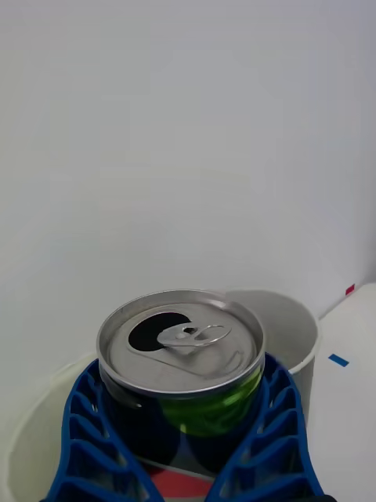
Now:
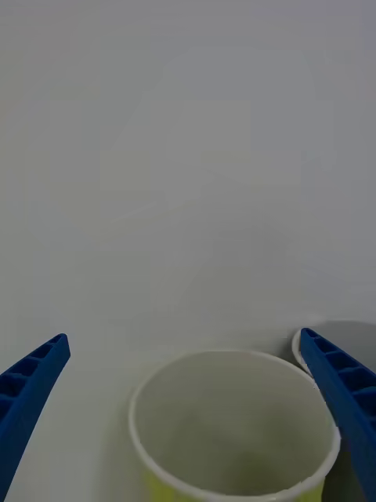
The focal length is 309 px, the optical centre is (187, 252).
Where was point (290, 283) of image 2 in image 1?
[164, 277]
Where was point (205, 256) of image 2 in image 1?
[66, 280]
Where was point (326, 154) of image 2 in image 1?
[169, 148]
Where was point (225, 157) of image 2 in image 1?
[58, 176]
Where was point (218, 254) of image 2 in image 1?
[80, 273]
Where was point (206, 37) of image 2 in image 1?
out of view
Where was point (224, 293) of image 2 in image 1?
[98, 307]
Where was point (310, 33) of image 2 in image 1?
[118, 24]
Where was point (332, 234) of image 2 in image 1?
[195, 221]
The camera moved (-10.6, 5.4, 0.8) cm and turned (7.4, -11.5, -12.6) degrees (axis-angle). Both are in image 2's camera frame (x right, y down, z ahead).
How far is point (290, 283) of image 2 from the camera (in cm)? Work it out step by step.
Same point in image 1: (164, 277)
Lens distortion: small
Without the rotation = (164, 277) rotated by (-7.4, 11.5, 12.6) degrees = (216, 319)
Shift in x = 216 - 290 = -74 px
Pixels from centre = 216 - 187 = 29 px
Depth = (focal length * move right - pixels from centre * move ahead) / shift = (309 * (-10.6) - 29 * 0.8) / (-74) = (-3275.4 - 23.2) / (-74) = -3298.6 / (-74) = 44.6 cm
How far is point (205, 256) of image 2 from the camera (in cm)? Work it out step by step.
Same point in image 1: (66, 280)
Lens distortion: small
Without the rotation = (66, 280) rotated by (-7.4, 11.5, 12.6) degrees = (124, 298)
Shift in x = 124 - 205 = -81 px
Pixels from centre = 124 - 187 = -63 px
Depth = (focal length * move right - pixels from centre * move ahead) / shift = (309 * (-10.6) - (-63) * 0.8) / (-81) = (-3275.4 - (-50.4)) / (-81) = -3225 / (-81) = 39.8 cm
